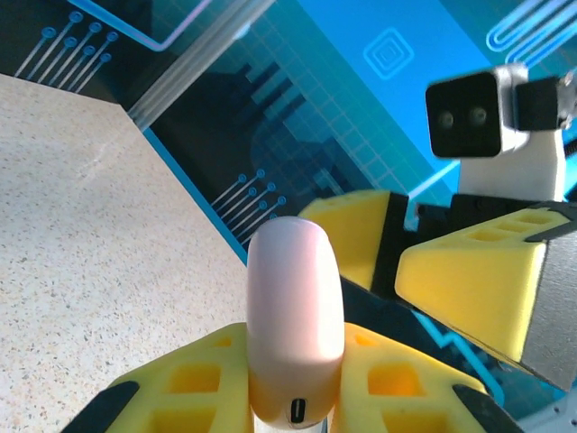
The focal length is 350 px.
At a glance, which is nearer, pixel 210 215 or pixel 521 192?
pixel 521 192

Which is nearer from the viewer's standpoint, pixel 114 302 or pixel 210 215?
pixel 114 302

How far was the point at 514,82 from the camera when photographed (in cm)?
15.6

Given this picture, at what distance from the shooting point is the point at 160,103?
76.1 cm

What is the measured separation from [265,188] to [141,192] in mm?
266

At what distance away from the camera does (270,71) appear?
2.370 ft

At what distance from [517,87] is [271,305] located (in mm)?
157

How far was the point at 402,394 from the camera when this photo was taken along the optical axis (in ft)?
0.22

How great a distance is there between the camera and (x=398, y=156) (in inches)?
27.20

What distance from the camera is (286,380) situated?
0.211 feet

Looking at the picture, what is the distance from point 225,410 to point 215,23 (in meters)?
0.78

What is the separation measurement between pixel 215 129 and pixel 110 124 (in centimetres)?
20.9

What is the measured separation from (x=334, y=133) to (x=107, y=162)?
419 mm

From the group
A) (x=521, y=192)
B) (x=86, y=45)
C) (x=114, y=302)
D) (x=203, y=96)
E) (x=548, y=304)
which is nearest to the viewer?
(x=548, y=304)

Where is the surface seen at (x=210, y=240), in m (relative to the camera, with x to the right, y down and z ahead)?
(-0.148, 0.046, 0.666)

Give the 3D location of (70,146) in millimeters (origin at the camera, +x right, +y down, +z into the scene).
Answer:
(-316, -101, 506)

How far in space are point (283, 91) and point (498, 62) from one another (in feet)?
1.32

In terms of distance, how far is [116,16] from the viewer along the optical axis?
1.768 feet

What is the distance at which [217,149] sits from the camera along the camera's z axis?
0.77m

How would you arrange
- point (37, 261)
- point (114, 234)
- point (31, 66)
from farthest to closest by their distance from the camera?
point (31, 66) > point (114, 234) > point (37, 261)

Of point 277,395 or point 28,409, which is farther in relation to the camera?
point 28,409

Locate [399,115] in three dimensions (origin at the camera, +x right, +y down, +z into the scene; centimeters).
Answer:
(21.6, -19.6, 68.0)

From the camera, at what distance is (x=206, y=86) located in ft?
2.47
